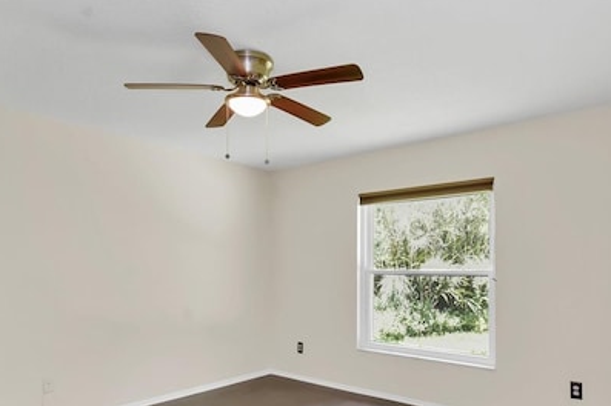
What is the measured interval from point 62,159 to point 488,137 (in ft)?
11.2

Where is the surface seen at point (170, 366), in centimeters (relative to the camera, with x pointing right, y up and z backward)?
(-127, -153, -426)

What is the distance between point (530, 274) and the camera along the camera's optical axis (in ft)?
11.8

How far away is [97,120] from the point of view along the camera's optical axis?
3696mm

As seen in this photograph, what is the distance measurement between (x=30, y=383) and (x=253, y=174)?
2957 mm

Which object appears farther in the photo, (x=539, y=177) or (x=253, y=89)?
(x=539, y=177)

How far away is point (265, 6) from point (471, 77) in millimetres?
1392

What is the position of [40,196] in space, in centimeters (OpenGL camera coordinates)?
(-201, 5, -356)

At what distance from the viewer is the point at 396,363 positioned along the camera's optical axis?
4248mm

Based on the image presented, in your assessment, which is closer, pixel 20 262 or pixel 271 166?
pixel 20 262

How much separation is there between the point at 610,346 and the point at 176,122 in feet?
11.5

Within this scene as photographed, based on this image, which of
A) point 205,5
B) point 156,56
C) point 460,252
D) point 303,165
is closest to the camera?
point 205,5

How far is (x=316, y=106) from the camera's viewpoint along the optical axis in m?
3.36

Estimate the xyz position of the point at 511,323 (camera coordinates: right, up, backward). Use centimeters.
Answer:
(161, -95, -362)

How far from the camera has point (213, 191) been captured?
4.85 metres

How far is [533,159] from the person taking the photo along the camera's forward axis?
367 centimetres

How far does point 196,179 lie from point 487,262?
2817mm

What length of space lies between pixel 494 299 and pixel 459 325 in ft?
1.40

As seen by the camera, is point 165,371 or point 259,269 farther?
point 259,269

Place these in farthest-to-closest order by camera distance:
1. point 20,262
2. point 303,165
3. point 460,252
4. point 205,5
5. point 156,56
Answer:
point 303,165 → point 460,252 → point 20,262 → point 156,56 → point 205,5

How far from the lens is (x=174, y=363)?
14.1ft

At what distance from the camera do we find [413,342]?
14.2 ft

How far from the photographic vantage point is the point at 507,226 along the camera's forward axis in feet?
12.3
